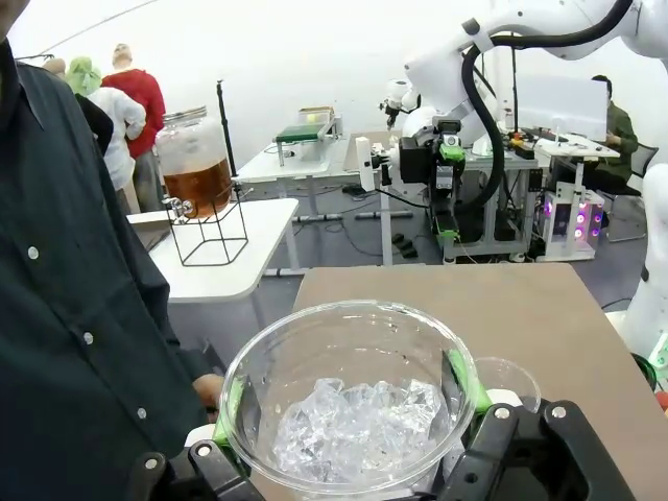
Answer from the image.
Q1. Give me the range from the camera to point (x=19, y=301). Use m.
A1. 0.23 m.

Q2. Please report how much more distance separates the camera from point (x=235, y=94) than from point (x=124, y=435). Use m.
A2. 2.94 m.

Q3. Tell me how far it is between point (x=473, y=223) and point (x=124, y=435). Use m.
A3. 2.51 m.

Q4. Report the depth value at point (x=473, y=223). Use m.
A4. 2.49 m.

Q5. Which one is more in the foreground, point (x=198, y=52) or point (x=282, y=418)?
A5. Point (x=282, y=418).

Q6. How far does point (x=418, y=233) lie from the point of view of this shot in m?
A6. 2.88 m.

